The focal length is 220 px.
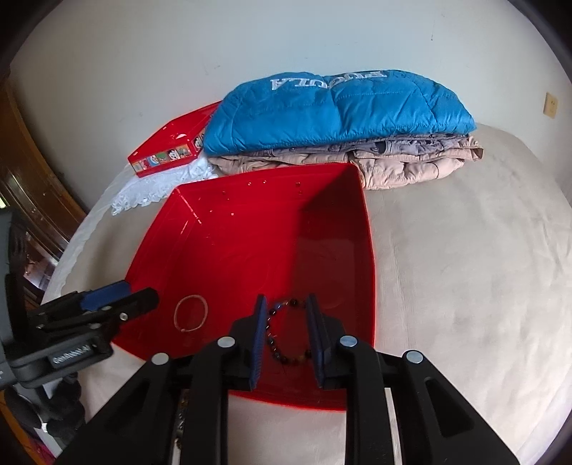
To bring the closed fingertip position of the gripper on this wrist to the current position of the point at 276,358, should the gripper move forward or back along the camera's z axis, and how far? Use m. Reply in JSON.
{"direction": "forward", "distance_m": 0.054}

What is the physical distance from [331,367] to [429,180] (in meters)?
0.318

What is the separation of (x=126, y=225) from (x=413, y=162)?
1.829 ft

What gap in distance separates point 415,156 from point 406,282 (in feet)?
0.657

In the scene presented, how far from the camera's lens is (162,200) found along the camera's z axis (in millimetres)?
399

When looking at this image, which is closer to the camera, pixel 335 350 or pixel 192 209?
pixel 335 350

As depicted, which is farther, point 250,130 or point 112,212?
point 112,212

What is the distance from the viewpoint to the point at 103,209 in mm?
504

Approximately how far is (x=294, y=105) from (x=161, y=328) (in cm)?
36.7

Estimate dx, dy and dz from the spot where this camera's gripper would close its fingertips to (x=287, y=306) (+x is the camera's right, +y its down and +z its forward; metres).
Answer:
(0.001, 0.025, 0.084)

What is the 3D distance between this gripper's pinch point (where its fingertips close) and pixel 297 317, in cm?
8.3

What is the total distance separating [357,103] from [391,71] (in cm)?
16.2

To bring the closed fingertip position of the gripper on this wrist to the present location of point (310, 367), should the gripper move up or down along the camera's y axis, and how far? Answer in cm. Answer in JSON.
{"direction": "down", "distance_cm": 7.2}

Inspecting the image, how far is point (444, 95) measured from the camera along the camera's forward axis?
22.5 cm

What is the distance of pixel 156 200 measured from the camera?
402mm

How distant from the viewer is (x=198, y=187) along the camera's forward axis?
0.282 metres

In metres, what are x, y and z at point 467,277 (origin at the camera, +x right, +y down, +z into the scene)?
(0.198, 0.037, 0.178)

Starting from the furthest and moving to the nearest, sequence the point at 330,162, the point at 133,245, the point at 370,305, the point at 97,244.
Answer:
1. the point at 97,244
2. the point at 133,245
3. the point at 330,162
4. the point at 370,305

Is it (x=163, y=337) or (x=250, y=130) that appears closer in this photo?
(x=163, y=337)

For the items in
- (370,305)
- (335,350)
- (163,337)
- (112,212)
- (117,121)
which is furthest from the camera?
(117,121)

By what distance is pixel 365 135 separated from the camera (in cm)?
27.3

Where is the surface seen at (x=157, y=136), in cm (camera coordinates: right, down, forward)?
(-39.3, -33.1, 53.2)

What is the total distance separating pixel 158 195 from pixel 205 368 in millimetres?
432

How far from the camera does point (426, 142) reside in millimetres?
267

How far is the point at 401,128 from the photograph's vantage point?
248mm

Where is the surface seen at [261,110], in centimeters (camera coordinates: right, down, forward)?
(-4.0, -21.8, 31.2)

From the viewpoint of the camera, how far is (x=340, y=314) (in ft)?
0.640
